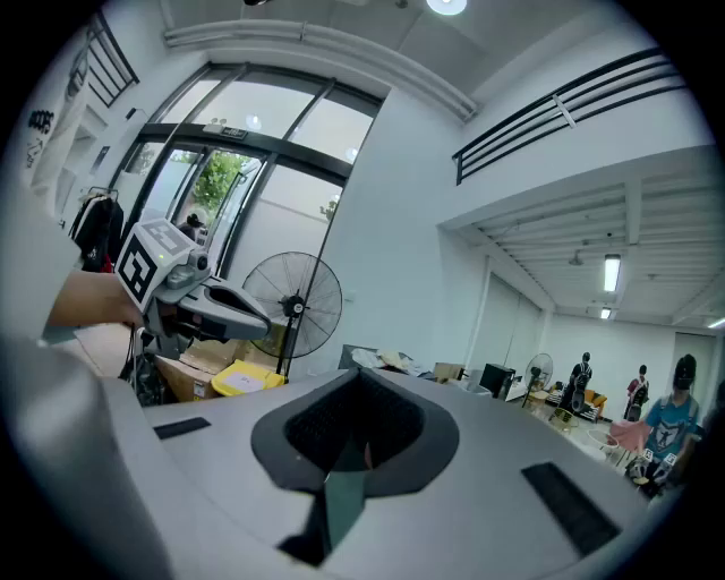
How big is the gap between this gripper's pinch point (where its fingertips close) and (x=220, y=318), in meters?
0.149

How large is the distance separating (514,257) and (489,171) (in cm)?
188.0

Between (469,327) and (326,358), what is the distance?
80.82 inches

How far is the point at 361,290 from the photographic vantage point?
1.733 metres

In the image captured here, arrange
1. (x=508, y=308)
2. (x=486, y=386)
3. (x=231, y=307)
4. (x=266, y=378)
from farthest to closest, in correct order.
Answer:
(x=508, y=308) → (x=486, y=386) → (x=266, y=378) → (x=231, y=307)

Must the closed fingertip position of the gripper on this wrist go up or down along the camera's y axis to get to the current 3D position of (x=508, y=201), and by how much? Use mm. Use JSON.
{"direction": "up", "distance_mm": 831}

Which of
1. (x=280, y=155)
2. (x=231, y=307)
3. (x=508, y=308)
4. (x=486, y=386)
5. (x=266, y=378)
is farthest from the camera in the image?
(x=508, y=308)

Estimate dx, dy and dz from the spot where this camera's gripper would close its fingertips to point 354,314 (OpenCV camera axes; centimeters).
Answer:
(-7.6, 21.5, 161.0)

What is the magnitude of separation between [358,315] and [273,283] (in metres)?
0.880

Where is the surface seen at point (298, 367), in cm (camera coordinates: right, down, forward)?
(-63.4, 79.5, 156.0)

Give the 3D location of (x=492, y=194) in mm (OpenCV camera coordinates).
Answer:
(1233, -889, 1273)

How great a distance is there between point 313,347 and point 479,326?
238.1 centimetres

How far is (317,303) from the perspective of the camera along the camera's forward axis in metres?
1.471

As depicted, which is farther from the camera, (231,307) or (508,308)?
(508,308)

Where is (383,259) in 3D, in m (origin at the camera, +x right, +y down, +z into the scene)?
(0.226, -0.297, 1.792)

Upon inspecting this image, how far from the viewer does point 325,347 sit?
1.639m

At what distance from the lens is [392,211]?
181.1 centimetres

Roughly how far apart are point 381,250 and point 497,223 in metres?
1.675

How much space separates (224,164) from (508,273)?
4711mm

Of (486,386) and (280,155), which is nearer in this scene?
(280,155)

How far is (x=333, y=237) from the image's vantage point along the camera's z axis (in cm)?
163.4

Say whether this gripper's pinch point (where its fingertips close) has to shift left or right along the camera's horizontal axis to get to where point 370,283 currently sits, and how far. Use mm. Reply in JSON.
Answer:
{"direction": "right", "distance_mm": 98}

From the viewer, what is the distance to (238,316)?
0.163 m

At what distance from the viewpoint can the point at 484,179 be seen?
1370 mm

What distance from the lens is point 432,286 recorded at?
2.002m

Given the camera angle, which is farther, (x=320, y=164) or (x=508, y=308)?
(x=508, y=308)

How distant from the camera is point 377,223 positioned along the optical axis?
176.4cm
